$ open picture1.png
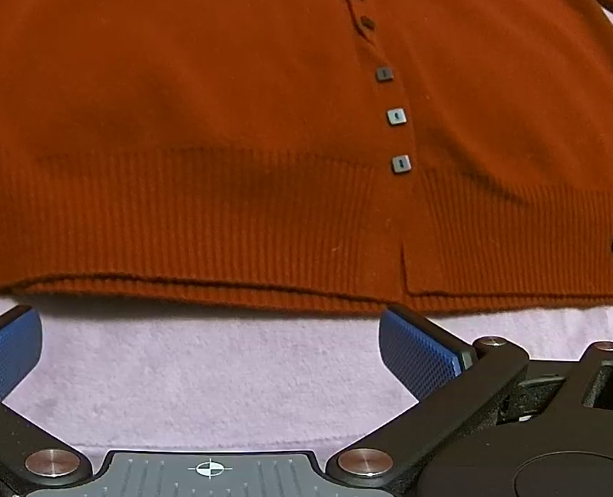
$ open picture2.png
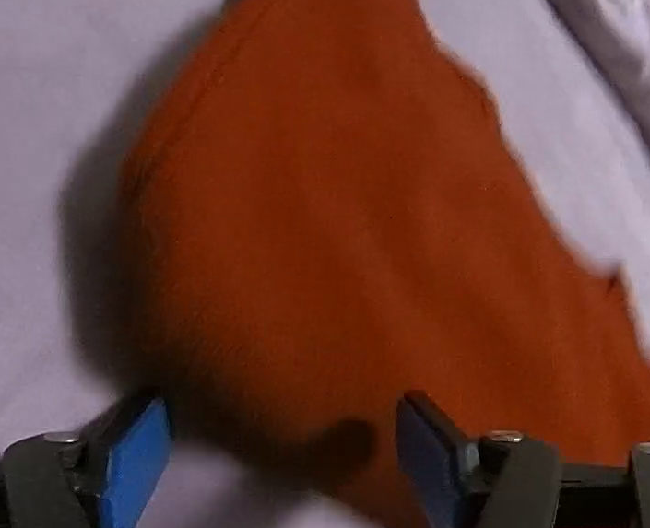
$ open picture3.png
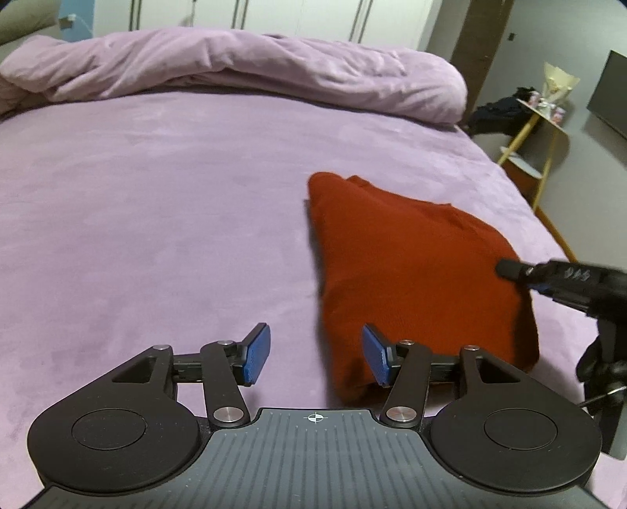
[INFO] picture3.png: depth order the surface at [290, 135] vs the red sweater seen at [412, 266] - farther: The surface at [290, 135]
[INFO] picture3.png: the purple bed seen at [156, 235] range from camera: 29 cm
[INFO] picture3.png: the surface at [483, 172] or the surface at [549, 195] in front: The surface at [483, 172]
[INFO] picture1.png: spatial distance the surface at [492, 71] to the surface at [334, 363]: 22 cm
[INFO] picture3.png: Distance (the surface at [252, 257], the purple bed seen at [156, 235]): 11 cm
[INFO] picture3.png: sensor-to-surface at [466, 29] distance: 249 cm
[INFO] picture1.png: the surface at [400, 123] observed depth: 29 cm
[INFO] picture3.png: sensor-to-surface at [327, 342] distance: 24 cm
